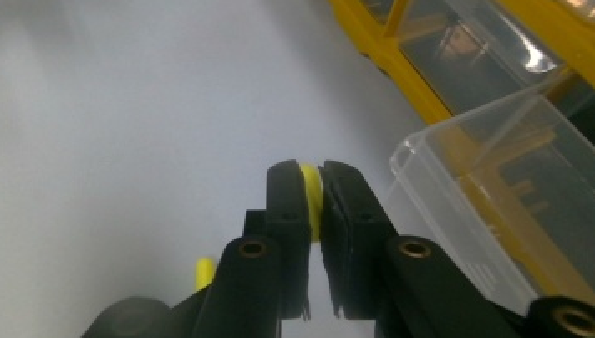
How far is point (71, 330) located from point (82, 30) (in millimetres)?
248

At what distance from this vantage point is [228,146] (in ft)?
0.86

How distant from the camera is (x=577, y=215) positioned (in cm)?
19.7

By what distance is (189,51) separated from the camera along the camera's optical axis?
0.31 metres

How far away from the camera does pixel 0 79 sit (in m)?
0.28

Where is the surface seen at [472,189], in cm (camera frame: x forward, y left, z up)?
(24.2, -11.3, -1.4)

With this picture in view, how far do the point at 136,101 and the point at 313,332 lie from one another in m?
0.21

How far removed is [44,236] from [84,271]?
3.8 centimetres

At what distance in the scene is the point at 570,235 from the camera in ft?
0.67

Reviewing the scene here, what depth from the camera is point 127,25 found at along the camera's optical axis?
1.035ft

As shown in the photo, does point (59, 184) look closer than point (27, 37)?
Yes

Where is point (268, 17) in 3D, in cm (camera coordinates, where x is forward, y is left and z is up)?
(33.1, 2.7, 13.9)

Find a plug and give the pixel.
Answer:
[311,199]

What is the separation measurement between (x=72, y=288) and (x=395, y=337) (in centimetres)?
21.0

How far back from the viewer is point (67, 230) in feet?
0.74

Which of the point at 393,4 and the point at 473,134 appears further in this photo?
the point at 393,4

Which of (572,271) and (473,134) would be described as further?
(572,271)

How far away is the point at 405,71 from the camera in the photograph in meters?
0.28
